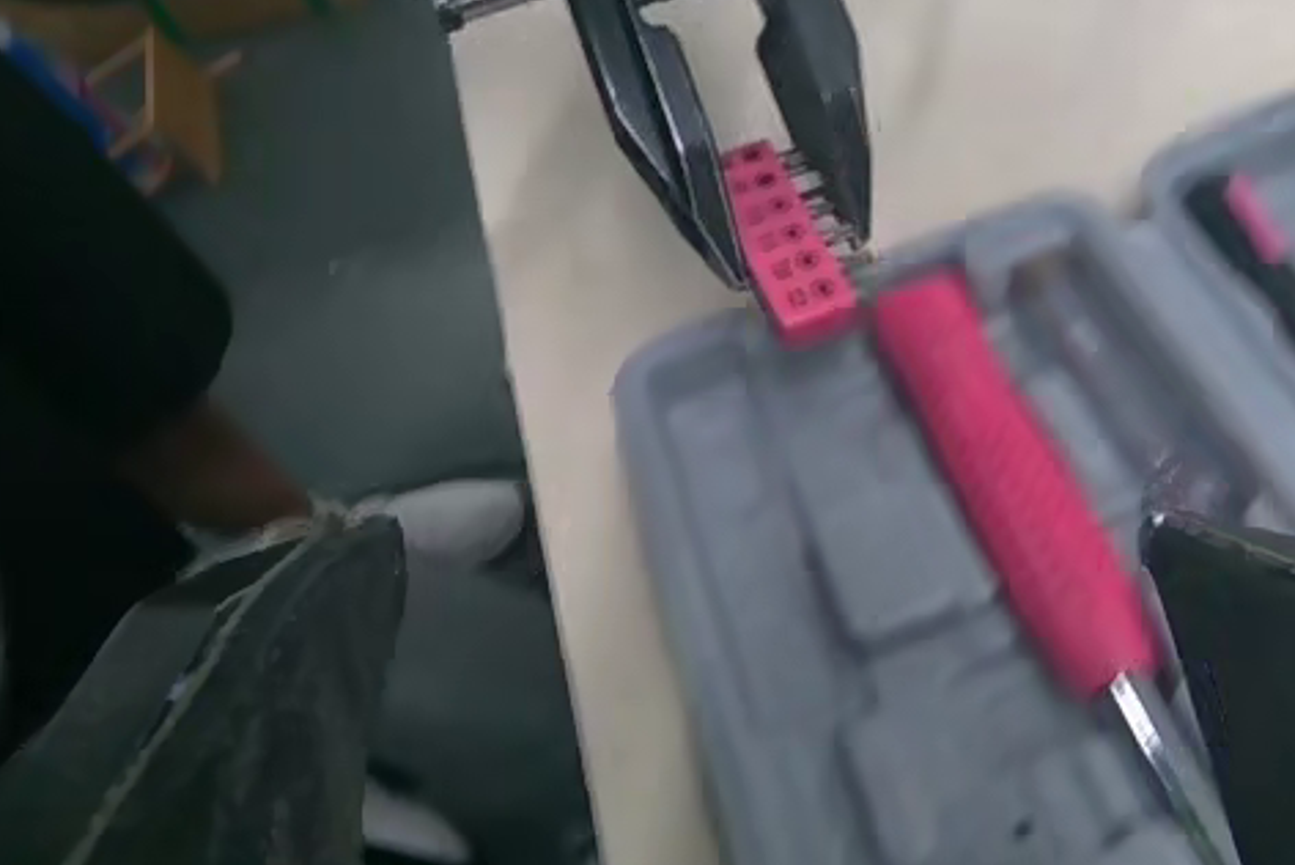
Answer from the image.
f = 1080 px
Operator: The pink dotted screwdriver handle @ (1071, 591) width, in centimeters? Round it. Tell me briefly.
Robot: Measured across, the pink dotted screwdriver handle @ (1071, 591) comes to 2 cm.
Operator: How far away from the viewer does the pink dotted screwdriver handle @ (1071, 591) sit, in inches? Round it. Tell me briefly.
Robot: In this image, the depth of the pink dotted screwdriver handle @ (1071, 591) is roughly 8 in.
